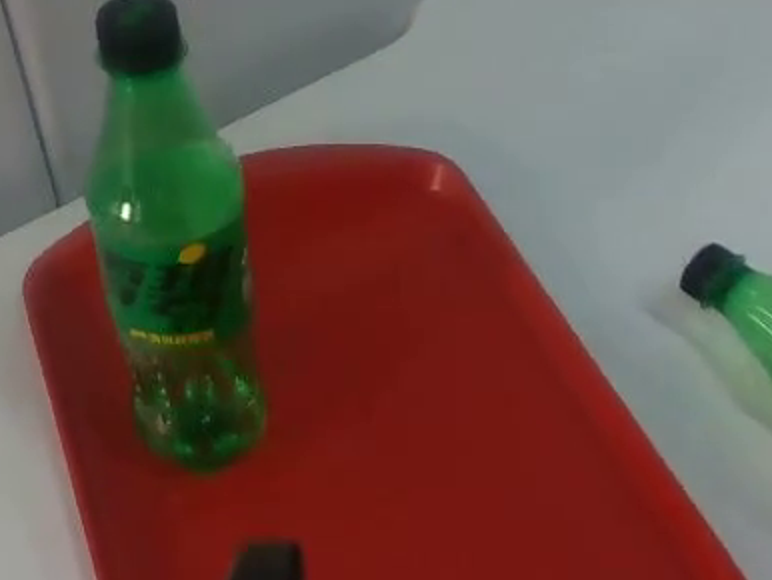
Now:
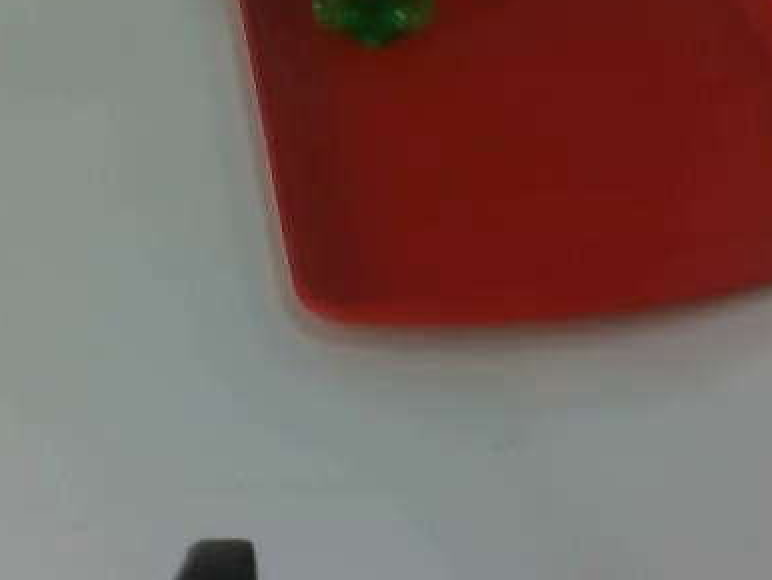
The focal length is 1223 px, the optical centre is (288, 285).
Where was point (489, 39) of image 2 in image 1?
[326, 451]
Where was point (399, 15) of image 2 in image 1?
[230, 436]
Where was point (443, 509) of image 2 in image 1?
out of view
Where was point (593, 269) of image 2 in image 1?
out of view
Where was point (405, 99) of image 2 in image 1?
[250, 540]
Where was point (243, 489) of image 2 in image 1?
out of view
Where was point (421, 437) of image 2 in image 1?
out of view
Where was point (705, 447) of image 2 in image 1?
out of view
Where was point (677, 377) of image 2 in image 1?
out of view
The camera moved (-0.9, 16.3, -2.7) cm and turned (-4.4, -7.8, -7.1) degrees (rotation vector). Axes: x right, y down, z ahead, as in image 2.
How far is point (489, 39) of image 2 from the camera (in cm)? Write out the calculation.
Match in image 1: (326, 451)
Lens distortion: small
Without the rotation = (326, 451) rotated by (4.4, 7.8, 7.1) degrees = (478, 372)
Disparity in y = 372 - 39 = 333 px
Pixels from centre = 372 - 285 = 87 px
Depth = (focal length * move down - pixels from centre * move ahead) / disparity = (1223 * 16.3 - 87 * (-2.7)) / 333 = (19934.9 - (-234.9)) / 333 = 20169.8 / 333 = 60.6 cm
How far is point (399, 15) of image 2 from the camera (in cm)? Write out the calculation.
Match in image 1: (230, 436)
Lens distortion: small
Without the rotation = (230, 436) rotated by (4.4, 7.8, 7.1) degrees = (384, 344)
Disparity in y = 344 - 15 = 329 px
Pixels from centre = 344 - 285 = 59 px
Depth = (focal length * move down - pixels from centre * move ahead) / disparity = (1223 * 16.3 - 59 * (-2.7)) / 329 = (19934.9 - (-159.3)) / 329 = 20094.2 / 329 = 61.1 cm
